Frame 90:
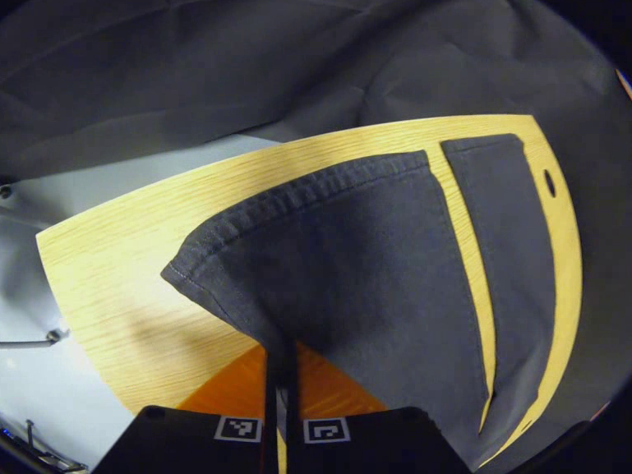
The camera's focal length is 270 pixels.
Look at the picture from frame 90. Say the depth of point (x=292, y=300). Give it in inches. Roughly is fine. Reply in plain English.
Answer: It's 5 inches away.
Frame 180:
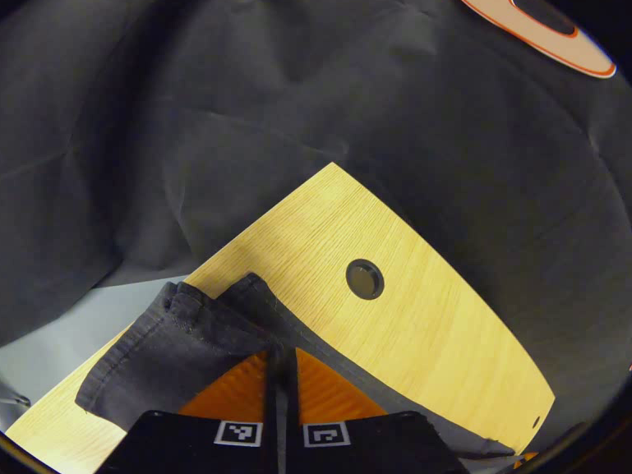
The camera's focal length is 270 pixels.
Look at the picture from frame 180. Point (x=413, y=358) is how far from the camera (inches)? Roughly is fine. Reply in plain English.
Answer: 11 inches.
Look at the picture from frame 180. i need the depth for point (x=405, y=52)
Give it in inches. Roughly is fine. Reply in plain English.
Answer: Estimated at 10 inches.
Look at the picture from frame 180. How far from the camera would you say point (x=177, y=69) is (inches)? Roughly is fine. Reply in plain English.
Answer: It's roughly 12 inches from the lens.
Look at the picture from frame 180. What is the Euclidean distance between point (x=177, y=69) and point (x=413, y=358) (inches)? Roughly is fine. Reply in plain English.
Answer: The distance is about 23 inches.
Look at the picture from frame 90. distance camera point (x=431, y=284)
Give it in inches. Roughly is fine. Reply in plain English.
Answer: 7 inches, roughly.
